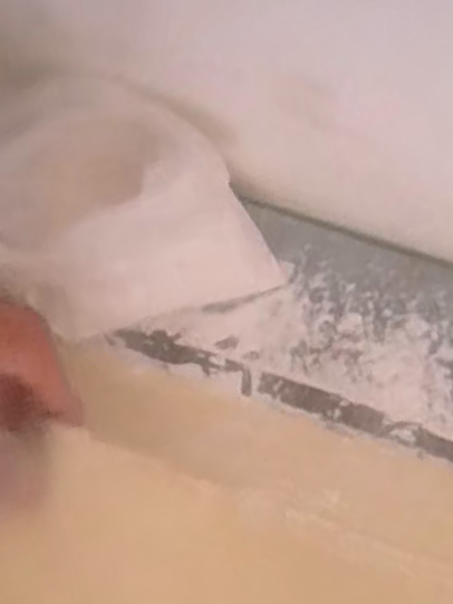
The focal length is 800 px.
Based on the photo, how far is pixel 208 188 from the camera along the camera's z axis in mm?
396

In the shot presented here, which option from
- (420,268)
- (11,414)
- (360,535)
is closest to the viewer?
(11,414)

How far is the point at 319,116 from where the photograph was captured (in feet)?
1.16

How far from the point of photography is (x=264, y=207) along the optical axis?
470 mm

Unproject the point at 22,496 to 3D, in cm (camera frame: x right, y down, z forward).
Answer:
(-9.3, 8.8, 37.8)

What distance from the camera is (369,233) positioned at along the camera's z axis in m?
0.46

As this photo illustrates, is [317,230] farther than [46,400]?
Yes

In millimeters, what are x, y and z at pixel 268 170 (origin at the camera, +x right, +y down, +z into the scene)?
(23, -72, 432)

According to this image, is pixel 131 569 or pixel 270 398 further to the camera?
pixel 270 398

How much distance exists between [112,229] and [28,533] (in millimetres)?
143

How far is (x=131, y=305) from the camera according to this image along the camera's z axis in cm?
42.4

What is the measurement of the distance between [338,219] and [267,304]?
65 millimetres

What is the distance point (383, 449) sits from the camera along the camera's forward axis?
437 mm

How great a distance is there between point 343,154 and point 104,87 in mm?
123

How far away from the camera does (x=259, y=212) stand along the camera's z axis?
0.48 meters

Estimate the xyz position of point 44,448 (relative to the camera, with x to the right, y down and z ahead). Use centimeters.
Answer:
(-8.4, 6.7, 38.0)

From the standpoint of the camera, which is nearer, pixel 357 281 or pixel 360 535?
pixel 360 535

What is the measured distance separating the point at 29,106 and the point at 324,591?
0.28 meters

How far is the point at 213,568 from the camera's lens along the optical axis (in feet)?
1.32

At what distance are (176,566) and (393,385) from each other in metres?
0.15

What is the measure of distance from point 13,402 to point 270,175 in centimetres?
17.9

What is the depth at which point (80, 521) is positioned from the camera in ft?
1.26

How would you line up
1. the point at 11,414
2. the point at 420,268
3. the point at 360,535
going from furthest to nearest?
the point at 420,268 > the point at 360,535 > the point at 11,414
